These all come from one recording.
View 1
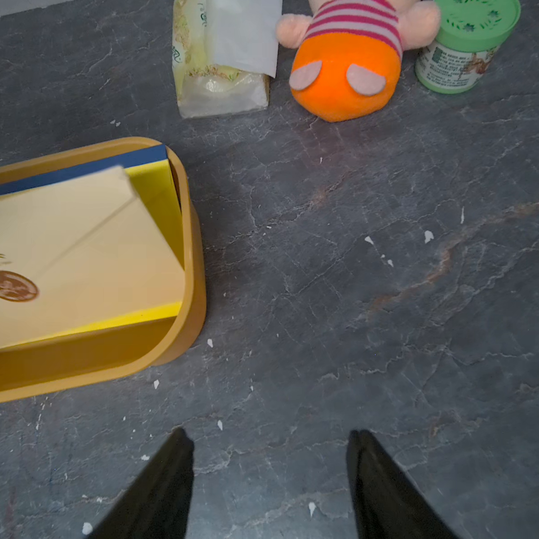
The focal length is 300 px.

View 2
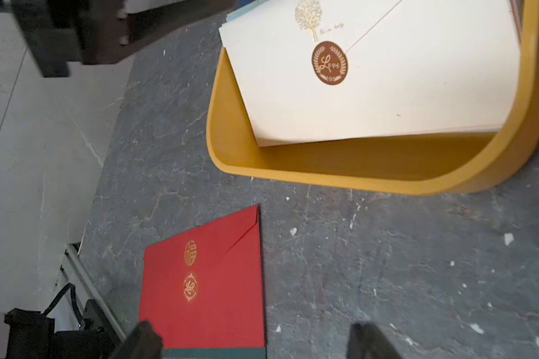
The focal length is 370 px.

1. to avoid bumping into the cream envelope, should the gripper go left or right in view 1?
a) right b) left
a) right
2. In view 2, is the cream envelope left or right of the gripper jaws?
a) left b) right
b) right
